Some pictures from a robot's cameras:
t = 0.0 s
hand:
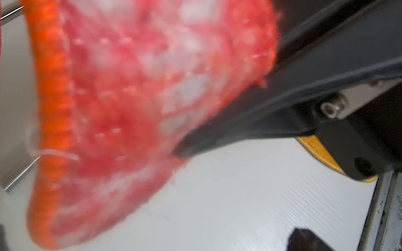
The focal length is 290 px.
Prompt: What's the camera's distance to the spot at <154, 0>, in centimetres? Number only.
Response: 5.6

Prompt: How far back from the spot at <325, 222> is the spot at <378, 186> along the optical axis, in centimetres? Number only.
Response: 7.2

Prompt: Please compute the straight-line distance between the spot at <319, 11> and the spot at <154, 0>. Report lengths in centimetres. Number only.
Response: 6.1

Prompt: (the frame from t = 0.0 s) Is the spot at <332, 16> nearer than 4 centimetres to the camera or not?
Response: No.

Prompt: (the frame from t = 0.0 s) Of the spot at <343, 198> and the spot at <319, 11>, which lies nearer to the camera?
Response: spot at <319, 11>

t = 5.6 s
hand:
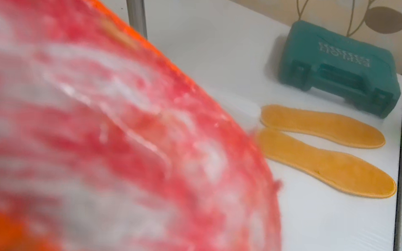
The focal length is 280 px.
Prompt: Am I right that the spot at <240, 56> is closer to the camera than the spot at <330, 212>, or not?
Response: No.

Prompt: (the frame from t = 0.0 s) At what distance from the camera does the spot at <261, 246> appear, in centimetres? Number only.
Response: 37.1

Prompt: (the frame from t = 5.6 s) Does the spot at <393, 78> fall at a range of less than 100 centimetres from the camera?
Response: Yes.

